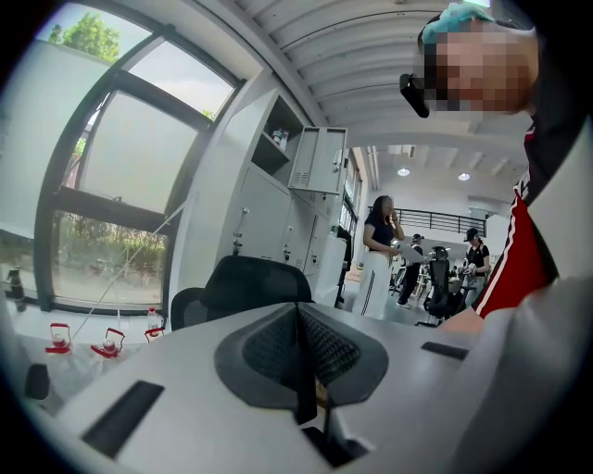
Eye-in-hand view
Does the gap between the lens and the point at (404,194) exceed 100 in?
Yes.
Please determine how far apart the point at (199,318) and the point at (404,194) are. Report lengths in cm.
683.4 cm.
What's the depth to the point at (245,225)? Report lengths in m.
0.513 m.
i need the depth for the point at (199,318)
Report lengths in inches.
13.9 in.
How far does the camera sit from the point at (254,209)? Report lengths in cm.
54.1 cm.
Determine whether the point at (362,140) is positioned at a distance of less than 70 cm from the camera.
No.
